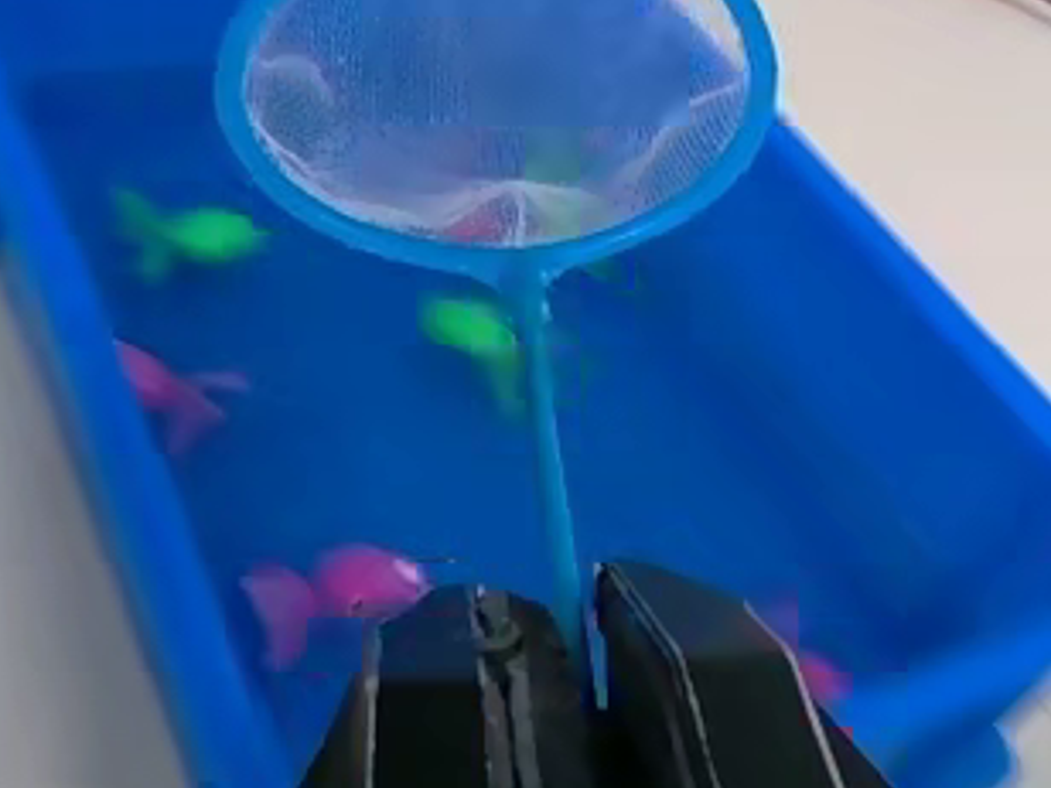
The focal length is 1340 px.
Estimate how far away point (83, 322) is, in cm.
25.6
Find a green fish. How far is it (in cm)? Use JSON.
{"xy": [209, 250], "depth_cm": 34.4}
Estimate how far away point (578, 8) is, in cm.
17.7
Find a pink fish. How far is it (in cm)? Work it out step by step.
Location: (360, 585)
Edges: (261, 621), (424, 572)
Size in the image = sqrt((424 - 261)^2 + (621 - 572)^2) = 170 px
Actual size ≈ 3.7 cm
Depth = focal length * actual size / size in the image = 1340 * 3.7 / 170 = 29.2 cm
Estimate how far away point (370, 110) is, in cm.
17.4
